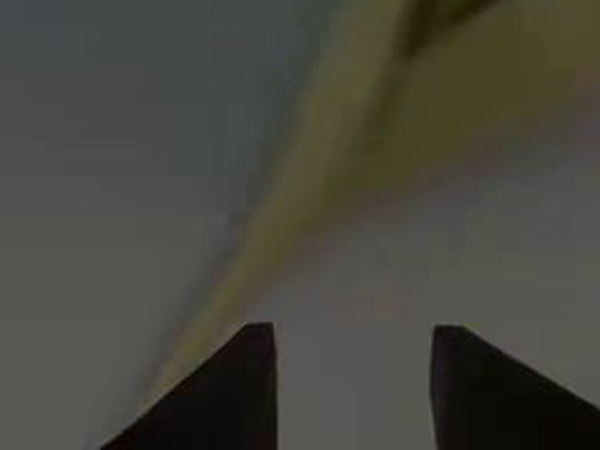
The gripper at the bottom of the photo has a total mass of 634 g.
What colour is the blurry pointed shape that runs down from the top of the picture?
It is a dull yellow-green.
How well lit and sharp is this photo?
Very dim and blurry
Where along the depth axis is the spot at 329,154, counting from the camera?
134 mm
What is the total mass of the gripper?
The gripper has a total mass of 634 g.
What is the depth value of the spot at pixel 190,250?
142 mm
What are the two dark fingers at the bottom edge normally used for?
Gripping and holding objects
